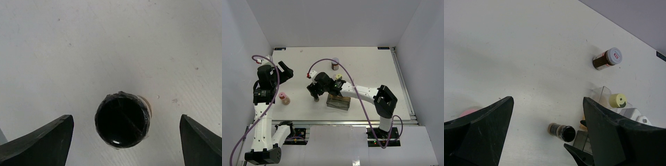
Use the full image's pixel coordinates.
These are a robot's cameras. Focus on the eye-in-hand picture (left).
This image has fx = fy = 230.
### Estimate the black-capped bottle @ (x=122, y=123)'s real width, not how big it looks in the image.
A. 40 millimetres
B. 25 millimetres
A

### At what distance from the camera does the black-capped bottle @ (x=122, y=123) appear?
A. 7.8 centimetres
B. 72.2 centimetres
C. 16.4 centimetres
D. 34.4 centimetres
C

